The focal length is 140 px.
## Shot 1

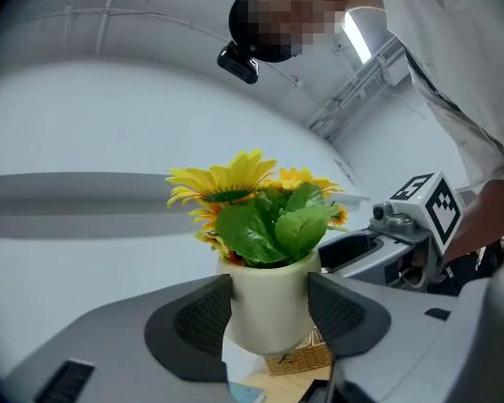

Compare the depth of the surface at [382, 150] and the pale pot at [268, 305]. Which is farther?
surface at [382, 150]

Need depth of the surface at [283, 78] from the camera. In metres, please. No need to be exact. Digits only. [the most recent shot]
1.5

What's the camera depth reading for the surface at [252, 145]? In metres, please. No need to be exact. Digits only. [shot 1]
0.8

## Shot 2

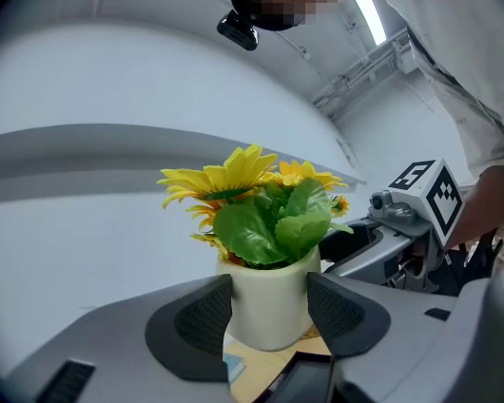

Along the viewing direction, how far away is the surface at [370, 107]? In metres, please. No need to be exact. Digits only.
1.9

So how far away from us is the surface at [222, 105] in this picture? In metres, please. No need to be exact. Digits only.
0.6

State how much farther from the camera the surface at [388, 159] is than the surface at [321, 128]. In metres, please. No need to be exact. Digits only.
0.3

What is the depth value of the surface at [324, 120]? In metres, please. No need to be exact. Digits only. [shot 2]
2.0

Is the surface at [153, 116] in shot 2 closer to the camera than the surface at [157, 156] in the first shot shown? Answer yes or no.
Yes.

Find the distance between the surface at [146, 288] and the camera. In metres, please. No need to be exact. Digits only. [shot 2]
0.3

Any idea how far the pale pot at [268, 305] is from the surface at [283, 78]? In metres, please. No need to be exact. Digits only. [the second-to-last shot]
2.3

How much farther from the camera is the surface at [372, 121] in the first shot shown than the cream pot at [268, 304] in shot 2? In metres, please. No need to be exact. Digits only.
1.9

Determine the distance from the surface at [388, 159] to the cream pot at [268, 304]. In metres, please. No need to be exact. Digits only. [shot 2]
3.0

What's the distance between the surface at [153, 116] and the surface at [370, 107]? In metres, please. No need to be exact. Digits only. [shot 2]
3.4

